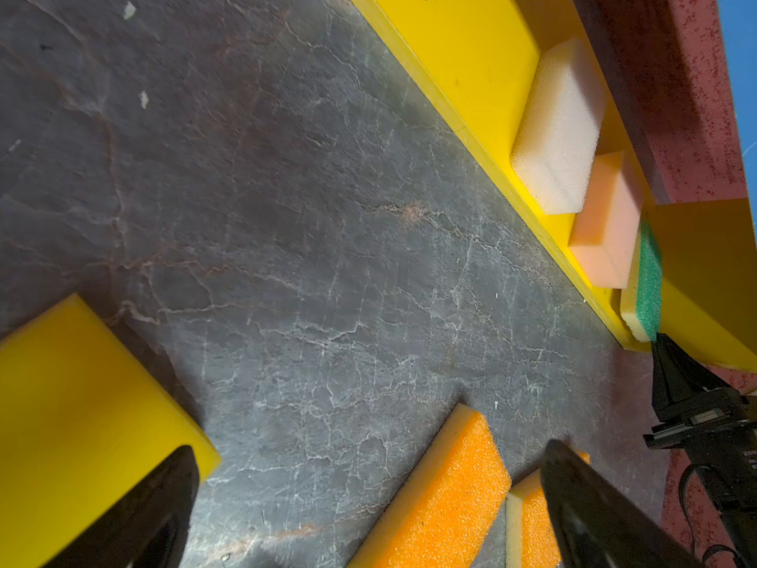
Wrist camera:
[request] Coming at the green-topped rectangular foam sponge @ (641, 294) from the side opposite the gripper: is that from the right or left in the image?
[reply] right
[request] Suppose the green-topped rectangular foam sponge @ (641, 294) gets bumped rightward in the photo. Does that move it toward the centre?
[reply] no
[request] If the orange sponge @ (431, 530) and the green-topped rectangular foam sponge @ (641, 294) were lined up directly in front of the lens without changing how far each is from it, which would stay fully visible, the green-topped rectangular foam sponge @ (641, 294) or the orange sponge @ (431, 530)?
[reply] the orange sponge
